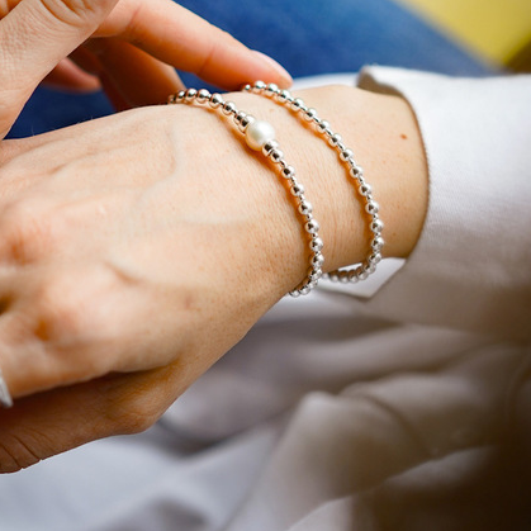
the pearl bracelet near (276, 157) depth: 9.8 in
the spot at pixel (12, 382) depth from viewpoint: 8.5 in
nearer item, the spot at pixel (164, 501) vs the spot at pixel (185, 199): The spot at pixel (185, 199)
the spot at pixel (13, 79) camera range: 9.8 in
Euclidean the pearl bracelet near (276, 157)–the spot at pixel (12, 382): 3.4 in
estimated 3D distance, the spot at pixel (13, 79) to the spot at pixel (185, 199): 2.2 in
